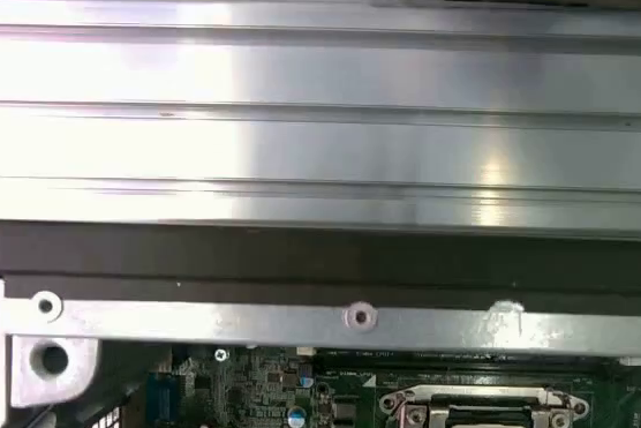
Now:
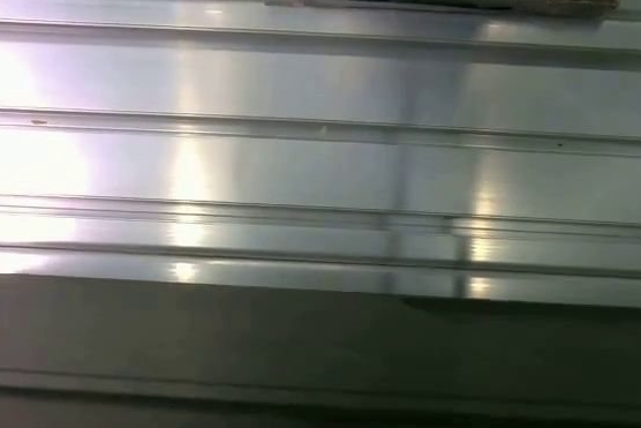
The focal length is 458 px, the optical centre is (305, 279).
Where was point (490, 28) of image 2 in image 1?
[568, 23]
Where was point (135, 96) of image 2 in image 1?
[256, 88]
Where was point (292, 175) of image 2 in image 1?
[393, 156]
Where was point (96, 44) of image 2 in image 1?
[222, 43]
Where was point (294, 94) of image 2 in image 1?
[396, 84]
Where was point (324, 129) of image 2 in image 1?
[421, 115]
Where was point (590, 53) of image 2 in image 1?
out of view
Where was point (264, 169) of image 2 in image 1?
[369, 151]
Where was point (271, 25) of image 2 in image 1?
[376, 24]
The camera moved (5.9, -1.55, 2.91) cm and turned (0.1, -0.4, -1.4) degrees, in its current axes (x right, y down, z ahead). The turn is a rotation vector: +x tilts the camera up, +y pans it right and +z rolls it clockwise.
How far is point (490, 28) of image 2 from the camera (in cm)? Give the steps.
Match in image 1: (568, 23)
Lens distortion: small
With the camera's turn undone = (568, 23) rotated by (-0.1, 0.4, 1.4) degrees = (578, 30)
Parallax in x = 578 - 490 = 88 px
Pixels from centre = 578 - 305 = 273 px
Depth = (focal length · move right - pixels from centre · move ahead) / parallax = (458 · 5.9 - 273 · 2.91) / 88 = (2702.2 - 794.43) / 88 = 1907.77 / 88 = 21.7 cm
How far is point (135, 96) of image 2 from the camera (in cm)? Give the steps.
Match in image 1: (256, 88)
Lens distortion: small
With the camera's turn undone = (256, 88) rotated by (-0.1, 0.4, 1.4) degrees = (264, 88)
Parallax in x = 264 - 135 = 129 px
Pixels from centre = 264 - 305 = -41 px
Depth = (focal length · move right - pixels from centre · move ahead) / parallax = (458 · 5.9 - (-41) · 2.91) / 129 = (2702.2 - (-119.31)) / 129 = 2821.51 / 129 = 21.9 cm
